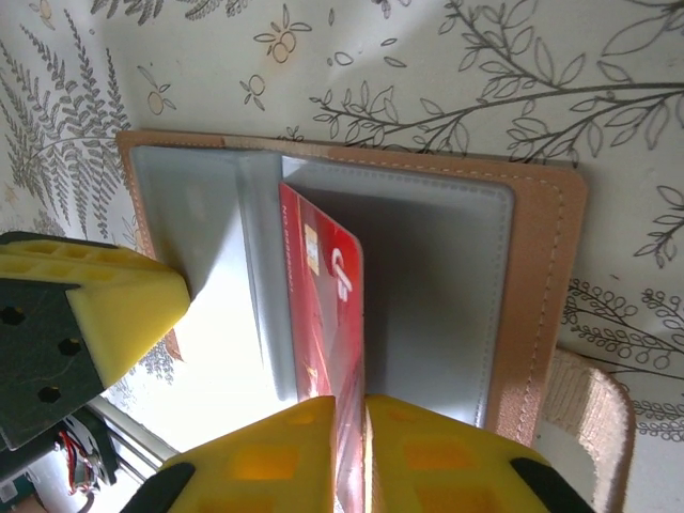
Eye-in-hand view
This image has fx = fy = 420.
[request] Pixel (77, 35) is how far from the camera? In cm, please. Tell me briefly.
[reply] Somewhere near 16.2 cm.
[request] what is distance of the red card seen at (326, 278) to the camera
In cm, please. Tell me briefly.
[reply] It's 10.7 cm away.
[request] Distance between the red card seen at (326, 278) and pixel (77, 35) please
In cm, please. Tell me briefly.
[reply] approx 14.7 cm
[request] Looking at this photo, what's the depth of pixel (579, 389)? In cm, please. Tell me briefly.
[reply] 9.4 cm, roughly.
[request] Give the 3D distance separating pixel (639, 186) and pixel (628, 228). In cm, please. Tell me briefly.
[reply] About 0.8 cm apart.
